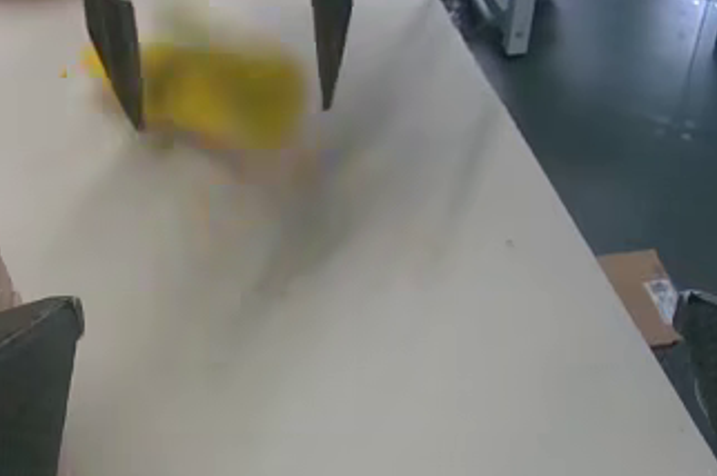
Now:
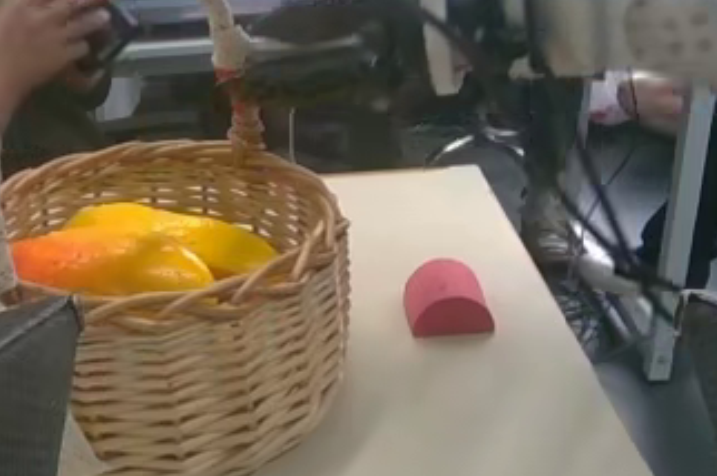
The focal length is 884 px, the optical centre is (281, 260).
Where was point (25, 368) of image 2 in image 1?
on the gripper
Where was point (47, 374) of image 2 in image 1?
on the gripper
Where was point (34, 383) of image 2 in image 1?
on the gripper
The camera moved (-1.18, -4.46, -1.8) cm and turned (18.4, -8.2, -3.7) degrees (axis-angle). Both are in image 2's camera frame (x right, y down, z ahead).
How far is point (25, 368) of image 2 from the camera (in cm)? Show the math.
In image 1: it moves with the camera, so can't triangulate
Depth ≈ 8.3 cm
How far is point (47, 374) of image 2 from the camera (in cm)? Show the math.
In image 1: it moves with the camera, so can't triangulate
Depth ≈ 9.0 cm
